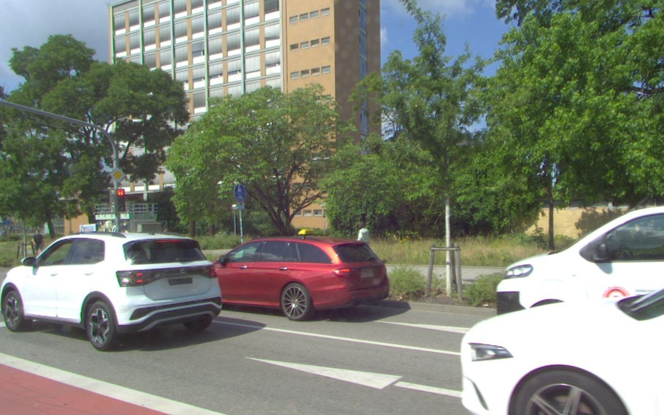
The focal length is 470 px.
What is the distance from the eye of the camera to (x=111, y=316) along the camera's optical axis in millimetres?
6254

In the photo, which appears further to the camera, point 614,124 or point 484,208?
point 484,208

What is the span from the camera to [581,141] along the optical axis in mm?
12054

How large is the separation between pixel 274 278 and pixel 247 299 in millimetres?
828

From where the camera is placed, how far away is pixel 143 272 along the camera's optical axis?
6298mm

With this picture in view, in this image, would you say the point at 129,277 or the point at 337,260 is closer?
the point at 129,277

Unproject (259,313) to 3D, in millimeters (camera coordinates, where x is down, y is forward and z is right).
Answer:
(2010, 9110, -1397)

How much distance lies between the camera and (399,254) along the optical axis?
1803 cm

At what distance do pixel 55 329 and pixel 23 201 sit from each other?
18209mm

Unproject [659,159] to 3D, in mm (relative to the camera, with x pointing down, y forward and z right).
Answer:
(-1494, 14348, 10401)

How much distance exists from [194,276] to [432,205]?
18.3 metres

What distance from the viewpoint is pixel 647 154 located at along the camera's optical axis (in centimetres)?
1440

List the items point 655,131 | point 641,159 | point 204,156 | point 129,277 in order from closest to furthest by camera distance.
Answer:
point 129,277
point 641,159
point 655,131
point 204,156

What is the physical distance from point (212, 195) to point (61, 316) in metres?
17.4

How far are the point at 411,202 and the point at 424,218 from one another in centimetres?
467

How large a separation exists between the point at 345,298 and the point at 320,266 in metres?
0.73

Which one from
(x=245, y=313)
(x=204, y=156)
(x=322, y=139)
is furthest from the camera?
(x=322, y=139)

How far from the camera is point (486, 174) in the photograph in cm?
2741

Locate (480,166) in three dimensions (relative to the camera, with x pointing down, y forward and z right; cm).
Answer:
(-233, 2708, 876)

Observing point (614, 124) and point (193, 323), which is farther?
point (614, 124)

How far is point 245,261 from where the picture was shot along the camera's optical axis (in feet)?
30.9

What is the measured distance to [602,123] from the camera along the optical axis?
1185 centimetres

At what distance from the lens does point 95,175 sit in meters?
45.5
